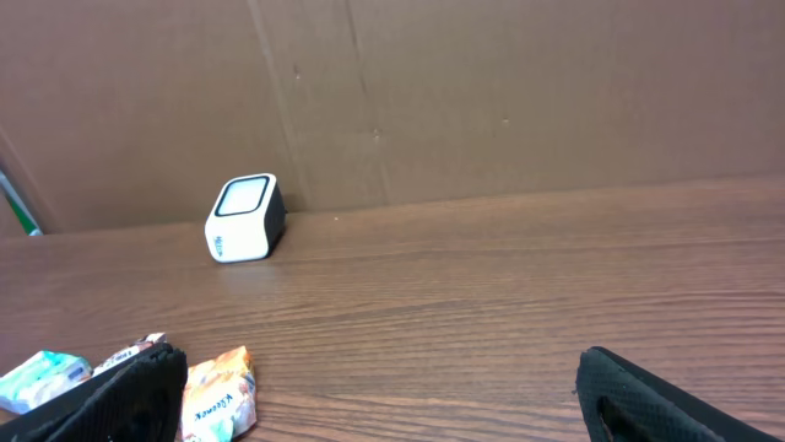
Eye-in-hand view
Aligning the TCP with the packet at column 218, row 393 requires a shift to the left.
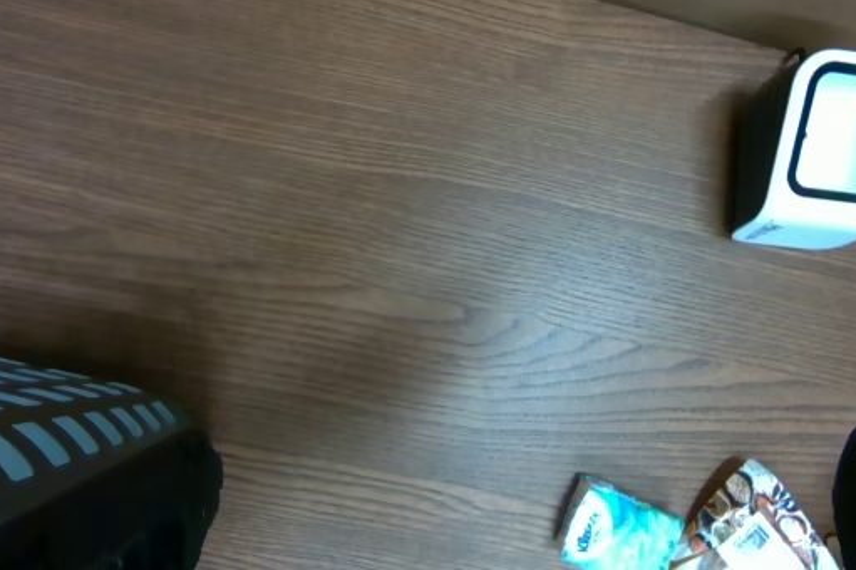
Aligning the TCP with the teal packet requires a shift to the right.
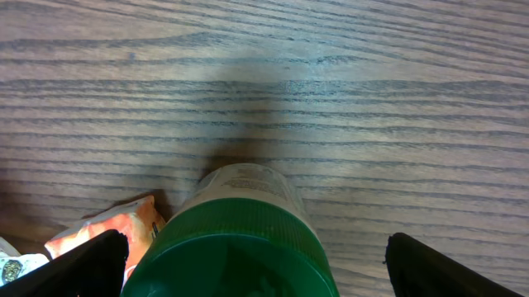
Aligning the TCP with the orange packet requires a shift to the left.
